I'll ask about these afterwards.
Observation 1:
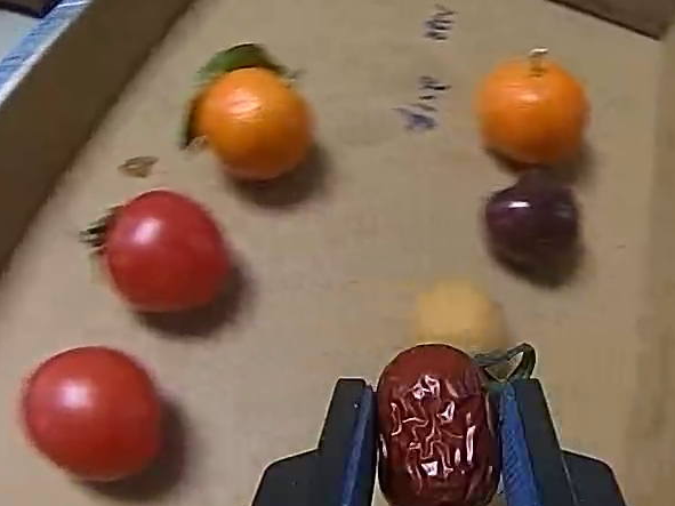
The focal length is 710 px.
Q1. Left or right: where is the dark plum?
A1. right

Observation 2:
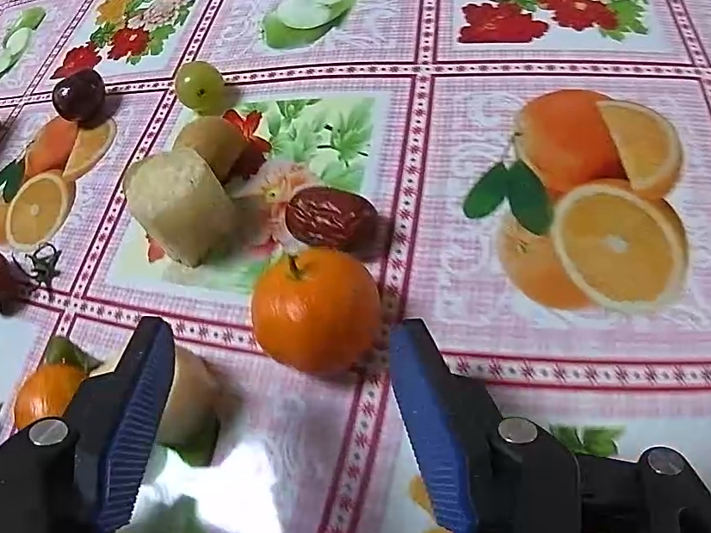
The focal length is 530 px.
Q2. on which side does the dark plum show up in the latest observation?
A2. left

